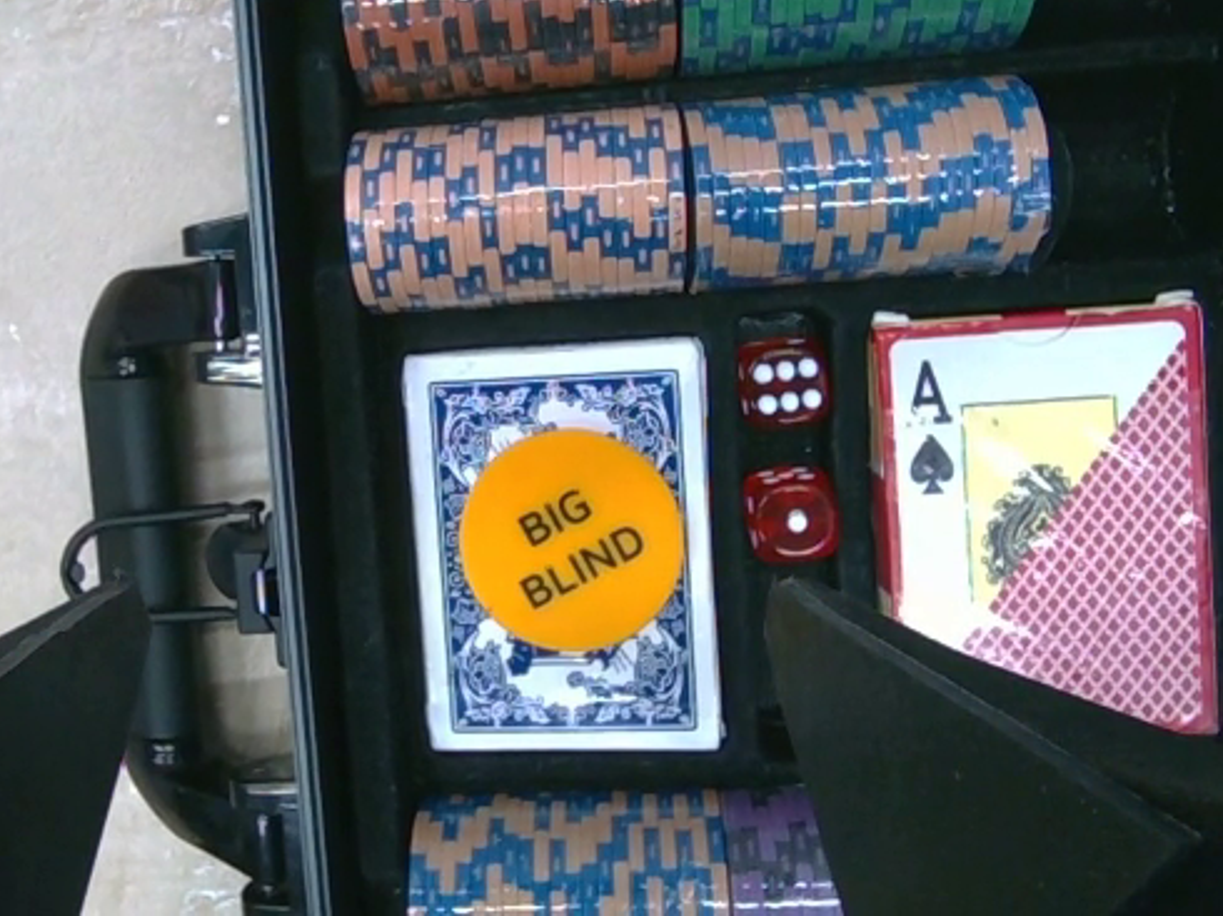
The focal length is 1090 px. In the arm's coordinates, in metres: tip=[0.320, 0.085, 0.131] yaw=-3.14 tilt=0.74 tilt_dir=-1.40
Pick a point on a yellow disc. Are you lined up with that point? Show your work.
Yellow disc: pixel (575, 515)
Where the gripper would land if it went straight down: (520, 491)
Error right in the image ≈ 0.012 m
Error up in the image ≈ -0.005 m
Image right, in the arm's axes = (cos(yaw), sin(yaw)) = (cos(-3.14), sin(-3.14)) = (-1.000, -0.002)
Image up, in the arm's axes = (-sin(yaw), cos(yaw)) = (0.002, -1.000)
Move = error right * image right + error up * image up = 0.012 * (-1.000, -0.002) + (-0.005) * (0.002, -1.000) = (-0.012, 0.005) m
New position = tip + move = (0.320, 0.085) + (-0.012, 0.005) = (0.308, 0.090) m
Length of the move = sqrt((-0.012)^2 + 0.005^2) = 0.013 m
Lined up (within 0.02 m)? 0.013 < 0.02, so yes
